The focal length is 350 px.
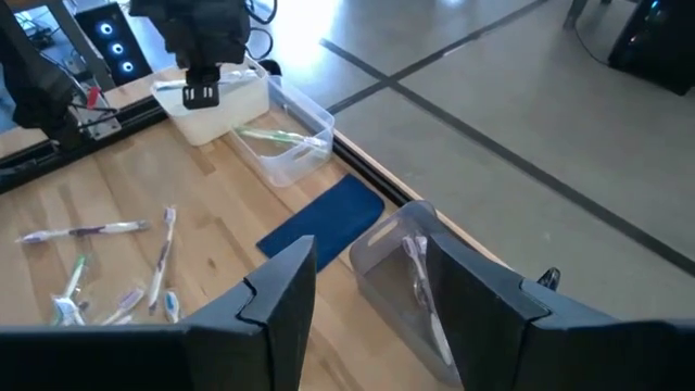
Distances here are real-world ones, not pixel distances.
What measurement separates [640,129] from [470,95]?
35.51 inches

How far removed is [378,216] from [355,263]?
121mm

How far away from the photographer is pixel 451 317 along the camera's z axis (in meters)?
0.090

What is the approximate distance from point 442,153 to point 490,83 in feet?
2.375

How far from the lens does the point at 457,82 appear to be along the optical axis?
85.97 inches

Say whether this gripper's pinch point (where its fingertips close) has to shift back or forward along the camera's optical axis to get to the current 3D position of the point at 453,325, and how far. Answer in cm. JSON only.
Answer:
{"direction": "back", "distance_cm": 2.0}

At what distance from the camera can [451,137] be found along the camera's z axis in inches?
73.61

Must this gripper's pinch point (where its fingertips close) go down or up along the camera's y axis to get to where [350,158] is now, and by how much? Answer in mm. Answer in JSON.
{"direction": "up", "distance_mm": 79}

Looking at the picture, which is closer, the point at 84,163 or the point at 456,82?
the point at 84,163

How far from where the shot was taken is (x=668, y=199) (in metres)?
1.596

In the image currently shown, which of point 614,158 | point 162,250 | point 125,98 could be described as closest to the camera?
point 162,250

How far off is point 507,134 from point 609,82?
879 millimetres

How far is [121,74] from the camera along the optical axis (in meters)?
2.163

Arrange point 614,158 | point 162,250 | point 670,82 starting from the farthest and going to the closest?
1. point 670,82
2. point 614,158
3. point 162,250

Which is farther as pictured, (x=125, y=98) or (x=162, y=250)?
(x=125, y=98)

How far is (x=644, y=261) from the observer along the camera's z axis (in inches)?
55.48

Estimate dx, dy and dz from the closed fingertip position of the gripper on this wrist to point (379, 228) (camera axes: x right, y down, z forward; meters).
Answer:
(0.033, 0.028, 0.347)

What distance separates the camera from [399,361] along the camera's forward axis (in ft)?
1.389

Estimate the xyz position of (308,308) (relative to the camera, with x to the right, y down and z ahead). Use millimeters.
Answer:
(-9, 30, 91)

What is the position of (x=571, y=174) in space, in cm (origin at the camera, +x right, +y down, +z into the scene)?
(109.4, -8.8, 169.7)

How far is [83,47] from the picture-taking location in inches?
59.19

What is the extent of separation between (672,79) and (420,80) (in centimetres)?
146.1

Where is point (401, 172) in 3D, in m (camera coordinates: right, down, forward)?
(0.271, -0.099, 1.727)

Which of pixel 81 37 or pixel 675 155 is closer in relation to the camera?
pixel 81 37

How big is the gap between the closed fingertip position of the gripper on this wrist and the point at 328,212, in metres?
0.455

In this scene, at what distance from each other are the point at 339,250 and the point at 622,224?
61.92 inches

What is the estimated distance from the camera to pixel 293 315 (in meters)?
0.074
